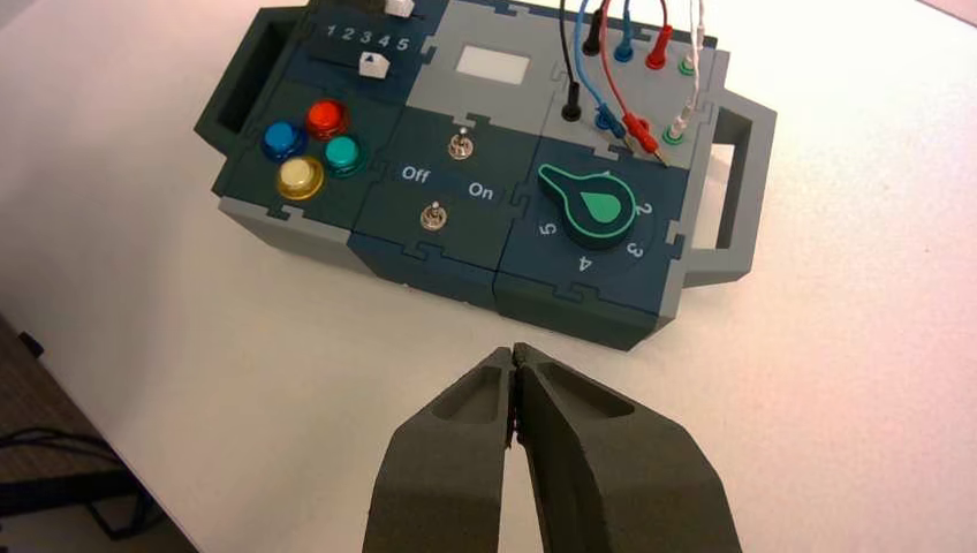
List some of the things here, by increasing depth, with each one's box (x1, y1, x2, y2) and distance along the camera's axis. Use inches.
1. white cable: [668, 0, 705, 141], 12.1 in
2. blue cable: [574, 0, 627, 139], 12.7 in
3. blue cable: [614, 0, 634, 63], 13.3 in
4. black cable: [582, 2, 605, 56], 13.3 in

